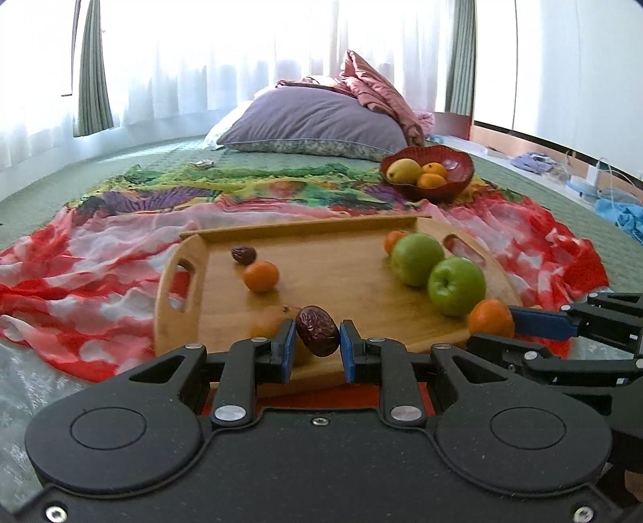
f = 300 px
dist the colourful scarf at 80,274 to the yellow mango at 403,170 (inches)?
24.0 inches
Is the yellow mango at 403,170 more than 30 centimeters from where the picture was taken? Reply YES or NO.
YES
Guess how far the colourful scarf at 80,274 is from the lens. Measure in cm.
29.4 centimeters
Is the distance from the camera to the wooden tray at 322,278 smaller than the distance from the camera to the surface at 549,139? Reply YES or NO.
YES
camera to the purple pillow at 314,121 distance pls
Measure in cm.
94.4 centimeters
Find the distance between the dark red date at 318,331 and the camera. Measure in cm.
14.4 centimeters
